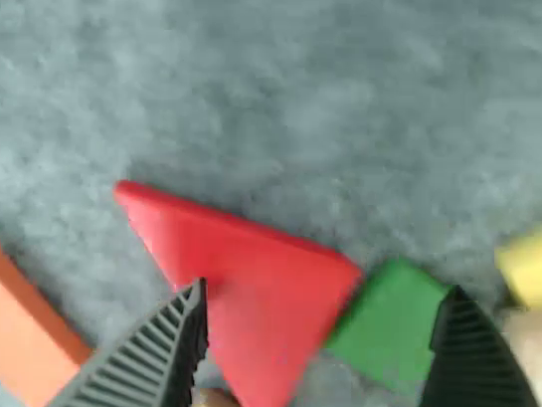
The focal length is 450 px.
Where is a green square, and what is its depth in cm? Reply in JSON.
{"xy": [391, 321], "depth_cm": 13.0}
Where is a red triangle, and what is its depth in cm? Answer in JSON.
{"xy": [246, 297], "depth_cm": 12.3}
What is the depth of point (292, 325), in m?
0.13
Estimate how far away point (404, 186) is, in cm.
12.0
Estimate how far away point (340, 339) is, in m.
0.13
